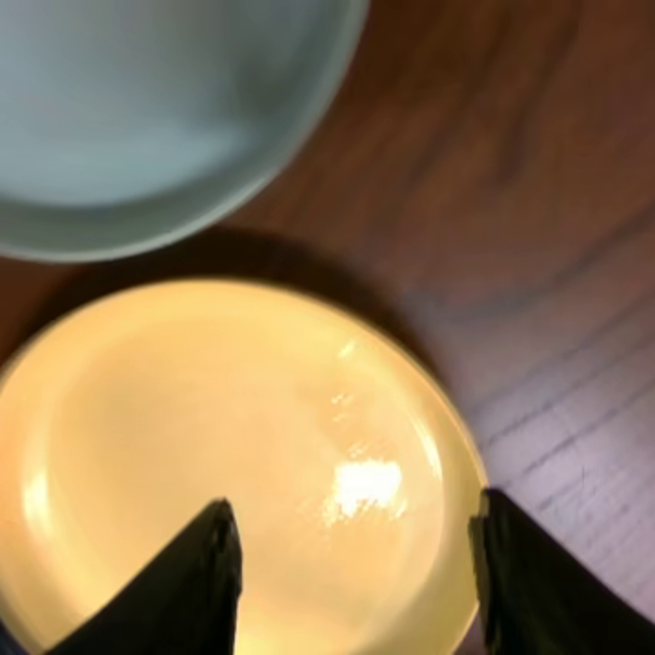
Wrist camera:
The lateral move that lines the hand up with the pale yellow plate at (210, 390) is five centimetres to the left.
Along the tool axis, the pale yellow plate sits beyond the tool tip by eleven centimetres.
